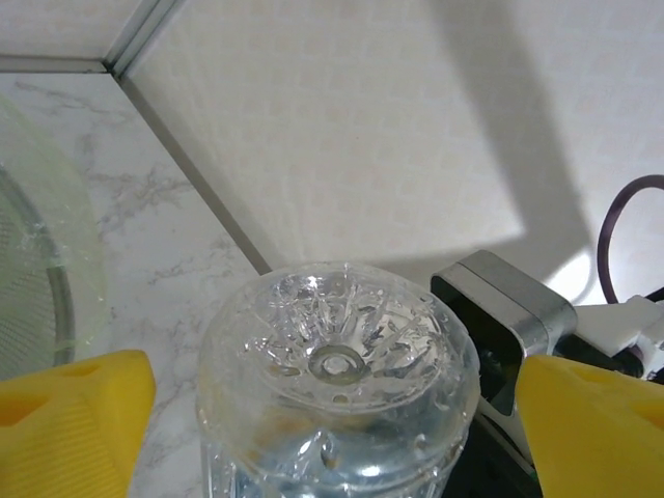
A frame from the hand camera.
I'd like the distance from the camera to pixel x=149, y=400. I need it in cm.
Depth: 9.5 centimetres.
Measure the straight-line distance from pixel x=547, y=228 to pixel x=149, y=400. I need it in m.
About 0.631 metres, straight-line.
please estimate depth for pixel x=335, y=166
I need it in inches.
It's about 26.9 inches away.
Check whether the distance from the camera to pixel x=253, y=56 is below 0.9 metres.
yes
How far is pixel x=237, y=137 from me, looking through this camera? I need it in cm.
72.7 centimetres or so.
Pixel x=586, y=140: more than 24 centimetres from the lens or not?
yes
